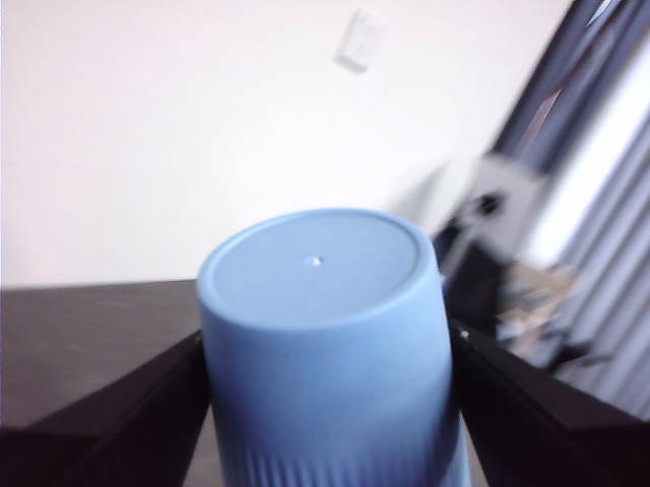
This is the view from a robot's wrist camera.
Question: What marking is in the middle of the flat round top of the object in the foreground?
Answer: A small shiny dot

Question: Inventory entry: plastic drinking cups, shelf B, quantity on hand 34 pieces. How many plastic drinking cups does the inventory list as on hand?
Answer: 34 pieces

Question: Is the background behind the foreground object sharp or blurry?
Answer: The background is blurry.

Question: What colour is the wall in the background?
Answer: White

Question: Estimate depth: the blue ribbed cup at (317, 279). Give it in m. No need to be exact.
Answer: Around 0.10 metres

Question: Taking pixel (366, 365) as the reference, how far behind it is pixel (300, 148) in depth? Give it in m. No need to be exact.
Answer: Around 0.75 metres

